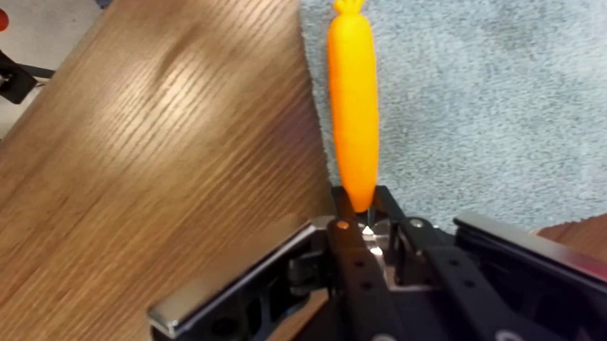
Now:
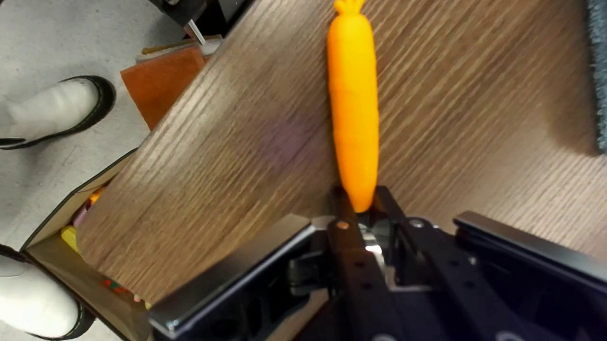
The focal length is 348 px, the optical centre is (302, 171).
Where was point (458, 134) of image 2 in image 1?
[208, 217]
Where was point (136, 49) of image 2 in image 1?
hidden
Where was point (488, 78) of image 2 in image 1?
[231, 173]
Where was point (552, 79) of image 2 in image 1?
[291, 175]
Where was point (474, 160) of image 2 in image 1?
[224, 239]
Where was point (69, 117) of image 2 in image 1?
hidden
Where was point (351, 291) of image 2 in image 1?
on the gripper
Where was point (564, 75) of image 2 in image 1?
[302, 172]
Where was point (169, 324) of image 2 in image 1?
on the gripper
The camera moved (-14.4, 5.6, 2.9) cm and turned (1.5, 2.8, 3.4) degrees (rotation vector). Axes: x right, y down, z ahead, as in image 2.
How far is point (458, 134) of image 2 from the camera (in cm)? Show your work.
Match in image 1: (208, 217)
Lens distortion: small
Corrected for the turn = (208, 217) rotated by (-1.5, -2.8, -3.4) degrees = (192, 233)
Parallax in x = 192 - 458 = -266 px
Pixels from centre = 192 - 302 = -110 px
Depth = (focal length * move right - pixels from centre * move ahead) / parallax = (348 * (-14.4) - (-110) * 2.9) / (-266) = (-5011.2 - (-319)) / (-266) = -4692.2 / (-266) = 17.6 cm
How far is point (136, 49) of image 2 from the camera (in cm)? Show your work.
Match in image 1: hidden, so can't triangulate
Estimated depth: about 80.5 cm
